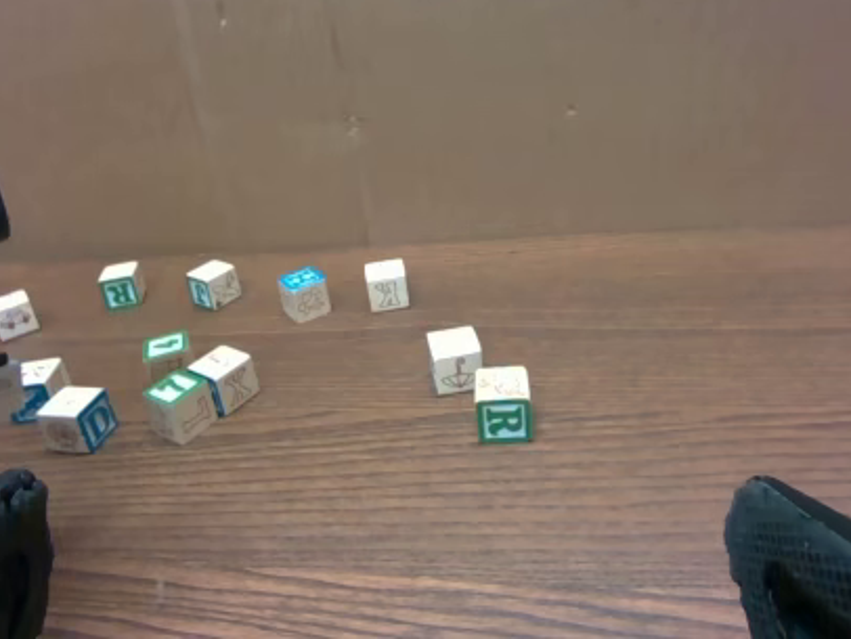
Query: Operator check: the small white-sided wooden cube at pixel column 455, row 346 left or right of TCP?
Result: right
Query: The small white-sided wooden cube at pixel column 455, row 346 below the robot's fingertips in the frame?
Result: no
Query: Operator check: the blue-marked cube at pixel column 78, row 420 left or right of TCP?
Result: left
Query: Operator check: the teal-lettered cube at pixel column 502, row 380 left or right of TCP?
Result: right
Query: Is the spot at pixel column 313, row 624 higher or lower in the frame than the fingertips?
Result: lower
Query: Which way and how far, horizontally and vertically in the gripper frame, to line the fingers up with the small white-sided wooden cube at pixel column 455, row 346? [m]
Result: 0.030 m to the right; 0.152 m down
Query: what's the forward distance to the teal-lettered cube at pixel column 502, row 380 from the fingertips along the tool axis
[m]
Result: 0.247 m
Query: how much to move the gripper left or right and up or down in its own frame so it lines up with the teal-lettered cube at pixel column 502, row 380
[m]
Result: 0.053 m to the right; 0.149 m down
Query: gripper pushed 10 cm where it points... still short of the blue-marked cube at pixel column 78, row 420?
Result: yes
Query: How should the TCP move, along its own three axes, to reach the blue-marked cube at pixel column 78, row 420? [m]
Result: 0.199 m to the left; 0.187 m down; 0.258 m forward
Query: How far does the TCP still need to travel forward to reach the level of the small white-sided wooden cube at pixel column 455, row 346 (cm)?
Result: 28.7 cm
